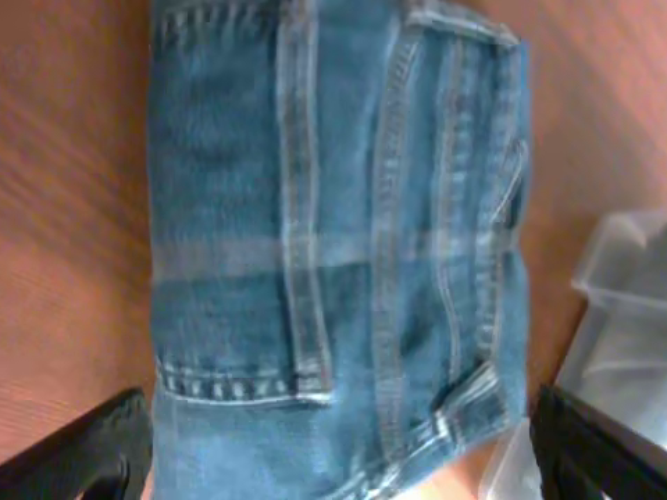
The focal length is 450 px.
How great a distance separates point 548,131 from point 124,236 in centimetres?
27.4

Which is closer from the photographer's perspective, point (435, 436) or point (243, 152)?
point (243, 152)

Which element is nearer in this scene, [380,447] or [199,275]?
[199,275]

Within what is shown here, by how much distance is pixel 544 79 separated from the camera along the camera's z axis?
30.2 centimetres

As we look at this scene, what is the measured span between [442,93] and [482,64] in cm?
2.6

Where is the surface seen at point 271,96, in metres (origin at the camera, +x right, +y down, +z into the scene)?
(-0.022, -0.055, 0.163)

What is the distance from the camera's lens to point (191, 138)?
158mm

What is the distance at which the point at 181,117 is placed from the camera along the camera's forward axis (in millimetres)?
158

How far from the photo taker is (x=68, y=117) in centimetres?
18.4

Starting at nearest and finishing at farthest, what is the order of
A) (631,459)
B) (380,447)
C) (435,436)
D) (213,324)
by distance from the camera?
(631,459) < (213,324) < (380,447) < (435,436)

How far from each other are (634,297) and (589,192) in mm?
85

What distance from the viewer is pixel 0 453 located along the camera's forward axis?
0.597 ft

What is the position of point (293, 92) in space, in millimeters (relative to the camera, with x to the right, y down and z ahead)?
(-14, -57, 165)

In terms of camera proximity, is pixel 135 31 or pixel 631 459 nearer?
pixel 631 459

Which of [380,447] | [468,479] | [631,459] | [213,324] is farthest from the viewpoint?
[468,479]

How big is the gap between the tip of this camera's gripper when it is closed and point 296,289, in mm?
77

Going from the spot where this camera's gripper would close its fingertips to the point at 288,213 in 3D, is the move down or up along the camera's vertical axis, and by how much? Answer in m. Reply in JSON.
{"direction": "up", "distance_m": 0.048}

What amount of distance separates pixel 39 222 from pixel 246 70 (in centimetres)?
10.4

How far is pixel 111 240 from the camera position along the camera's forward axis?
7.66 inches

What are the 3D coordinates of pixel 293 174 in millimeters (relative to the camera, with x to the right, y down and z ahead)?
(-15, -28, 168)

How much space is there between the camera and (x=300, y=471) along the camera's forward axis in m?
0.17

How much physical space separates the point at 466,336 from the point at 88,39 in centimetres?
21.6

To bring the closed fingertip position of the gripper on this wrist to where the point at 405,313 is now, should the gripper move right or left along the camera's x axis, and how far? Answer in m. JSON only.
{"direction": "right", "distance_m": 0.030}

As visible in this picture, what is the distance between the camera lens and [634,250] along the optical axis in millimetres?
325

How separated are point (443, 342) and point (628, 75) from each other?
0.28 m

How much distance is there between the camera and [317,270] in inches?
6.81

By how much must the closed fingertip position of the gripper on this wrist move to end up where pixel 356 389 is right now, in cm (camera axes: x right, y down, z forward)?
(0.7, 2.1, 8.3)
